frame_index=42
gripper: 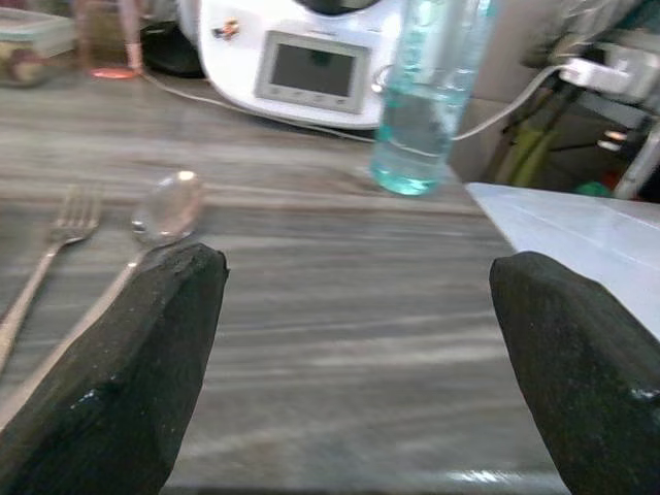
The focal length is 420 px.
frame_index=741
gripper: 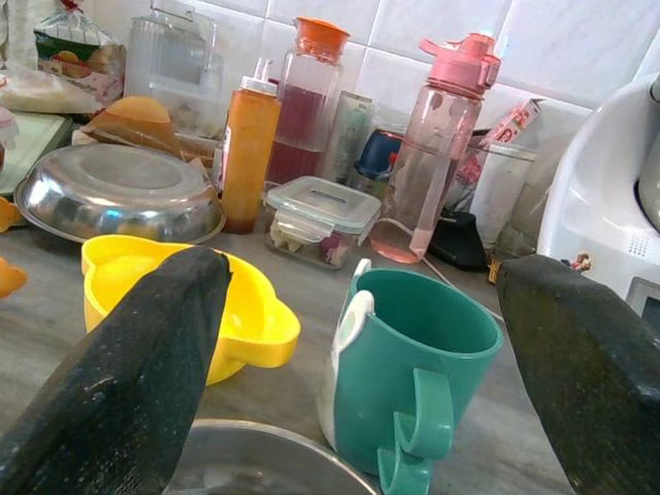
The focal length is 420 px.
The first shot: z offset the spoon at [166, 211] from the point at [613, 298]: 7.9 inches
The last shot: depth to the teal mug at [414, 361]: 7.1 inches
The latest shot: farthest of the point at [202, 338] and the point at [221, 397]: The point at [221, 397]
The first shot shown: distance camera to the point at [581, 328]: 2.6 inches
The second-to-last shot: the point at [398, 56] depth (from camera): 13.5 inches
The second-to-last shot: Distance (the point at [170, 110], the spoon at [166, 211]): 10.3 inches
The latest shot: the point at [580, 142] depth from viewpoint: 17.9 inches
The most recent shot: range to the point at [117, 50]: 27.2 inches
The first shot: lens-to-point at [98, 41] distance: 21.9 inches
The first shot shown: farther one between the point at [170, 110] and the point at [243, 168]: The point at [170, 110]
